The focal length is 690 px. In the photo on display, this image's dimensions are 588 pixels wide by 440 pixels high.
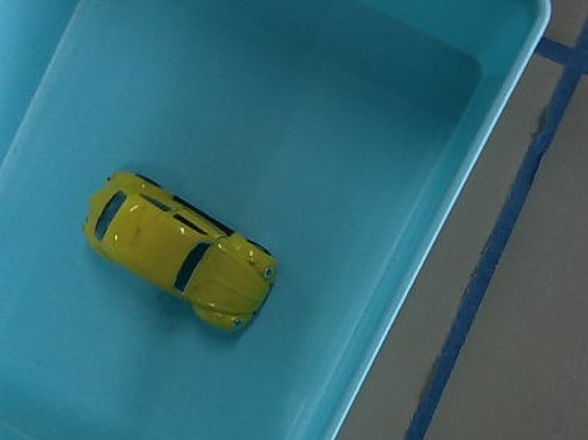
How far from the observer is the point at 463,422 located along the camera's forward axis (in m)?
0.379

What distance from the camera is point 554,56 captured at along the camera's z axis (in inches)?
14.80

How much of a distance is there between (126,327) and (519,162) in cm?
24.1

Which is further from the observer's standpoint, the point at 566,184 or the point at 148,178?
the point at 148,178

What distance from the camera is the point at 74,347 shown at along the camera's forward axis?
40.7 cm

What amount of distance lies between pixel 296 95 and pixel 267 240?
0.083 meters

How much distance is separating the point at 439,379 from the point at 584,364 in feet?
0.266

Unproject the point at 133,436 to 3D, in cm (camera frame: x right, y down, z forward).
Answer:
(-9.1, 12.4, 40.2)

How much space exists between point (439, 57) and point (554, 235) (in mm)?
118

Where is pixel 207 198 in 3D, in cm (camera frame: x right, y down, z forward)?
(-4.9, -1.2, 40.0)

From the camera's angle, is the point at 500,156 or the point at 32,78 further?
the point at 32,78

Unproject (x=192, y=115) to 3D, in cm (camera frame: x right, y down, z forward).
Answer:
(-5.7, -5.9, 40.1)

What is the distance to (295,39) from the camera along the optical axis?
394 millimetres

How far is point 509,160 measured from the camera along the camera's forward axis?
0.378m

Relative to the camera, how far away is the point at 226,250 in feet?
1.210

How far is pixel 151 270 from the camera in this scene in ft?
1.195

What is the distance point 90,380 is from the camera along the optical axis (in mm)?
406

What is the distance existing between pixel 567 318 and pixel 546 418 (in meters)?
0.058

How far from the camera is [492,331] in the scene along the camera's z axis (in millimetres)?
378

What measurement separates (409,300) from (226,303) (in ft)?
0.333
